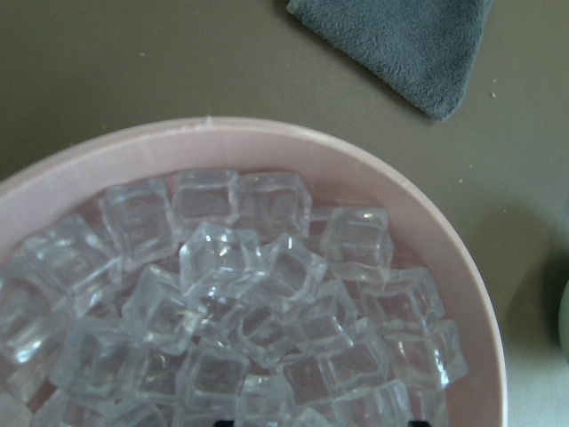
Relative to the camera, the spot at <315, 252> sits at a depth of 16 cm.
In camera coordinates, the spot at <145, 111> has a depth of 20 cm.
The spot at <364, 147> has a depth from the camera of 25 cm.
